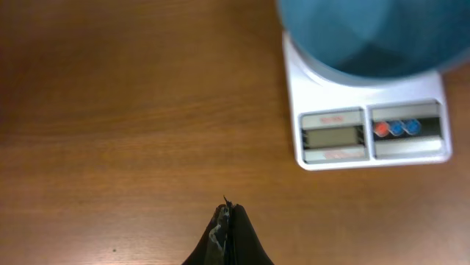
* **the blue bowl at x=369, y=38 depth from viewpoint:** 25.3 cm
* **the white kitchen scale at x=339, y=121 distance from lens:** 26.0 cm
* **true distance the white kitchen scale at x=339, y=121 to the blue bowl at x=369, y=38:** 9.3 cm
